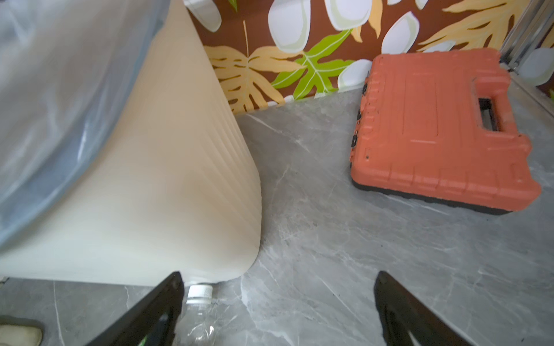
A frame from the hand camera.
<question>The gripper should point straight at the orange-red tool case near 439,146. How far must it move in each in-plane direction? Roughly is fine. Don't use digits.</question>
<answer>right by eight inches; up by zero inches</answer>
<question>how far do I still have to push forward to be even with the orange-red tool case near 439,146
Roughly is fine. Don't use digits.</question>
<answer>seven inches</answer>
